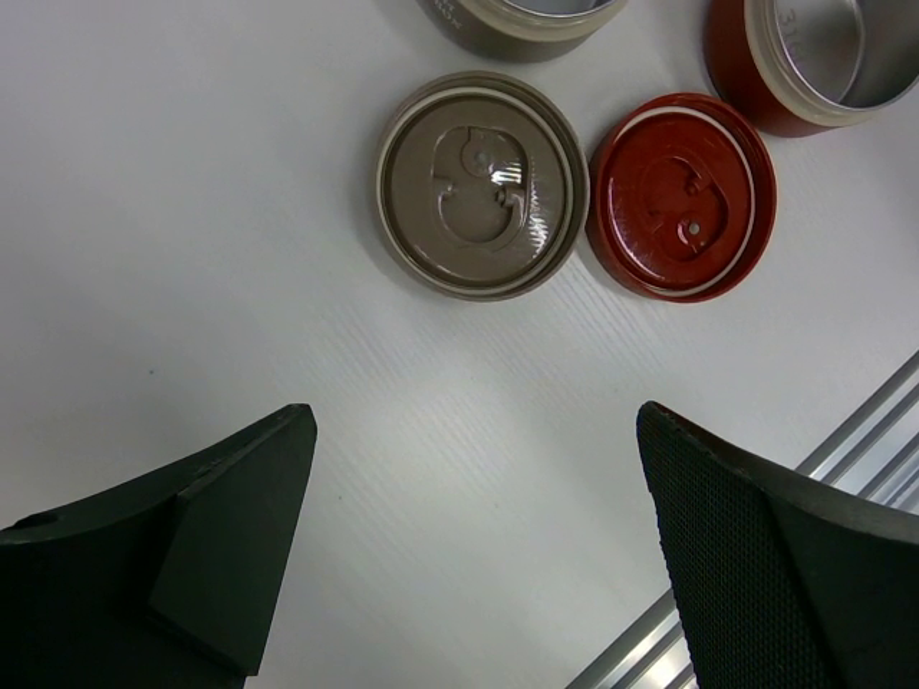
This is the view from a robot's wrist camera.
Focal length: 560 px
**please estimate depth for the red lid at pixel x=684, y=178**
About 32.6 cm.

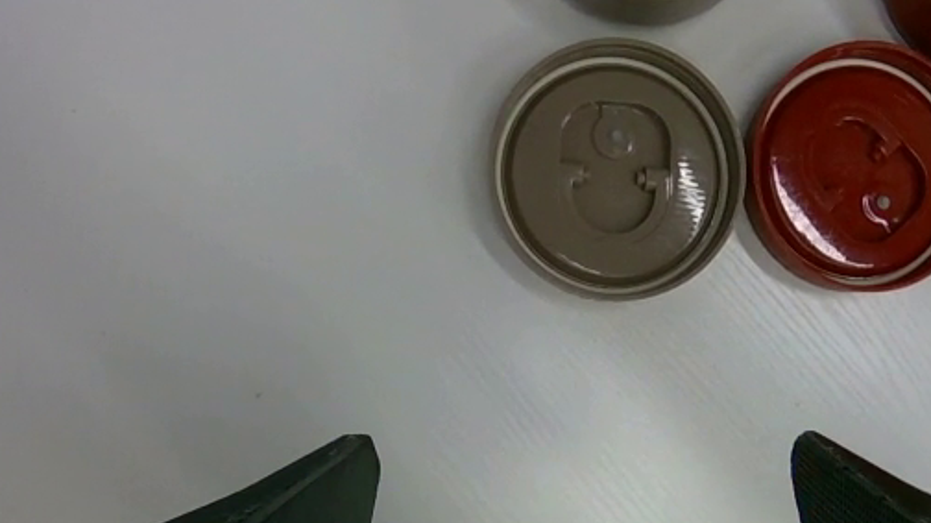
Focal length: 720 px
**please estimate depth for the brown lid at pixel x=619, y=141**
About 33.1 cm.

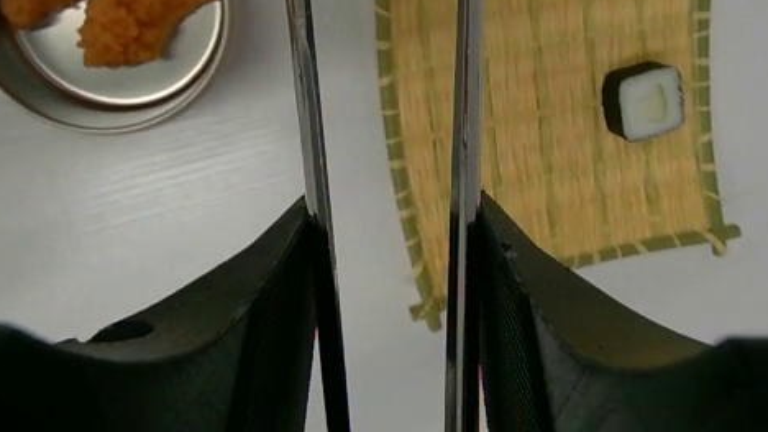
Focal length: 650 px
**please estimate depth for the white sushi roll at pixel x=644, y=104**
About 37.8 cm.

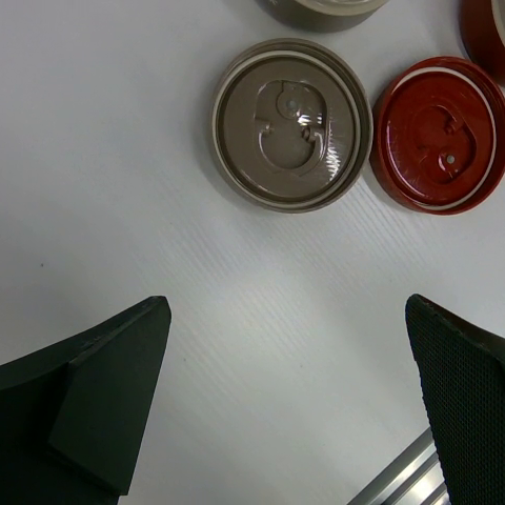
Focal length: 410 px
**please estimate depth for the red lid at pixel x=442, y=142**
About 32.0 cm.

